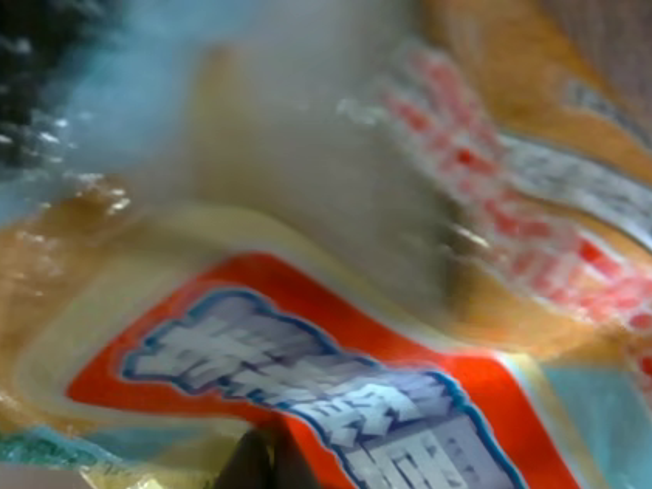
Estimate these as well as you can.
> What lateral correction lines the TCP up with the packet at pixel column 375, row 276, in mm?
right 20mm
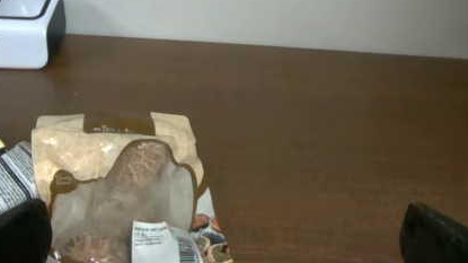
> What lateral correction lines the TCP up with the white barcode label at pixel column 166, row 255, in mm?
left 38mm
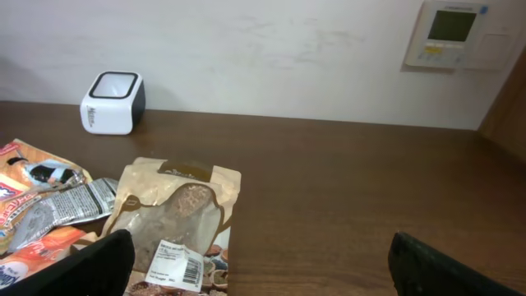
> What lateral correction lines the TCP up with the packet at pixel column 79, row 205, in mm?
left 199mm
